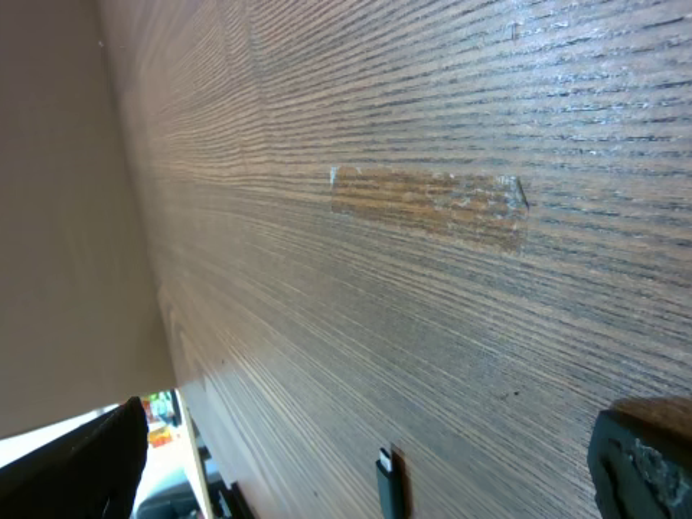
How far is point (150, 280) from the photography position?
823 mm

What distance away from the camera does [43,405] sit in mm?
778

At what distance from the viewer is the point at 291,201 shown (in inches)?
8.15

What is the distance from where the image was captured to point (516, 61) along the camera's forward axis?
91mm

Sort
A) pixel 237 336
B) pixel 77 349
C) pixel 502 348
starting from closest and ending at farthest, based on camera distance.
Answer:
pixel 502 348 → pixel 237 336 → pixel 77 349

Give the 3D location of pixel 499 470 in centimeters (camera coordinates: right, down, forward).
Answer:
(4.2, 5.7, 12.4)

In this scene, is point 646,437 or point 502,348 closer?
point 646,437

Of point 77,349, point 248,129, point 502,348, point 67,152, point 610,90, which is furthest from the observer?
point 77,349

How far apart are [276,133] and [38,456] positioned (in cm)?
15.9

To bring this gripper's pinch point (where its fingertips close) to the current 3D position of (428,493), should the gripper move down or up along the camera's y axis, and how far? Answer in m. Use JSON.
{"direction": "down", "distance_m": 0.047}

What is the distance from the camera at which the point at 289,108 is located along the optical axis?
0.188 metres

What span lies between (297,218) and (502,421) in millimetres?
123

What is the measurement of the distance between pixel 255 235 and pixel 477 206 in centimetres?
17.4

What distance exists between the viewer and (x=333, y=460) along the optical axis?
0.236 m

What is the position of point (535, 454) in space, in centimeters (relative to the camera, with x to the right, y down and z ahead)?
(4.6, 4.7, 11.1)

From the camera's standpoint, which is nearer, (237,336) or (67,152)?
(237,336)

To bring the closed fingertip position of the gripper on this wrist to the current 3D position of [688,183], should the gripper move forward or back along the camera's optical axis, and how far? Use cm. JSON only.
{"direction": "back", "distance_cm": 2.6}

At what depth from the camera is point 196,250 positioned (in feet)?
1.372

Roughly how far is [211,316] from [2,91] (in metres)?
0.539

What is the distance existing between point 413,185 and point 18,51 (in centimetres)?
79.9

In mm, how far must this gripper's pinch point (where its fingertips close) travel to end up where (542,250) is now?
51

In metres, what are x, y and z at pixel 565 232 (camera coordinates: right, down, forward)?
(0.043, -0.005, 0.090)

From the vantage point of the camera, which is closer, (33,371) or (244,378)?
(244,378)

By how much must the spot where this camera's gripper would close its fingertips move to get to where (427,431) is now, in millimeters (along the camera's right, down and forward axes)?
(21, 22, 57)

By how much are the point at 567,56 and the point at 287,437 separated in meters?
0.278

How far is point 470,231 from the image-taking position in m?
0.114

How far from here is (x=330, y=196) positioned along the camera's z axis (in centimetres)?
17.4
